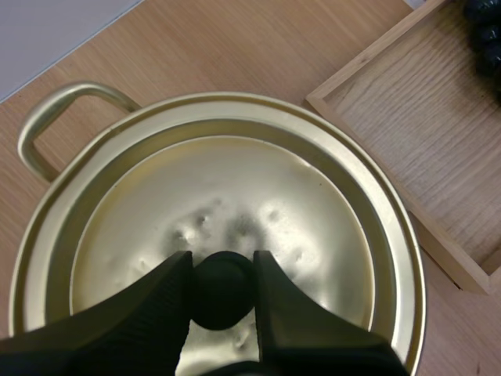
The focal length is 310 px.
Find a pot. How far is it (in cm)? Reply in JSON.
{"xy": [206, 174], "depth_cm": 14.1}
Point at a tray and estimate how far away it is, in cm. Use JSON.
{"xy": [412, 101], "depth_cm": 20.9}
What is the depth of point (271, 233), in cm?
13.6
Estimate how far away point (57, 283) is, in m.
0.128
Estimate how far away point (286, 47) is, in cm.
22.5
